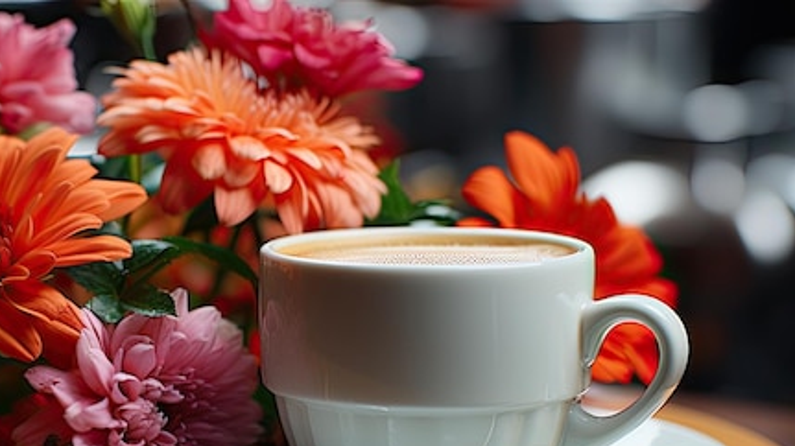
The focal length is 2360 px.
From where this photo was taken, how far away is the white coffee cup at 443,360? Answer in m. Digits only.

0.585

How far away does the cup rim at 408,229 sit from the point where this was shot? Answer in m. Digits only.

0.650

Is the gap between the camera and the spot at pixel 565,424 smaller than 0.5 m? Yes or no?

No

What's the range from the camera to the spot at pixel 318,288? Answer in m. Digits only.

0.591

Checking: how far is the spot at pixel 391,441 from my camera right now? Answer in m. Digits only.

0.598

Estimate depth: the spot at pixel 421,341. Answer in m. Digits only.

0.584

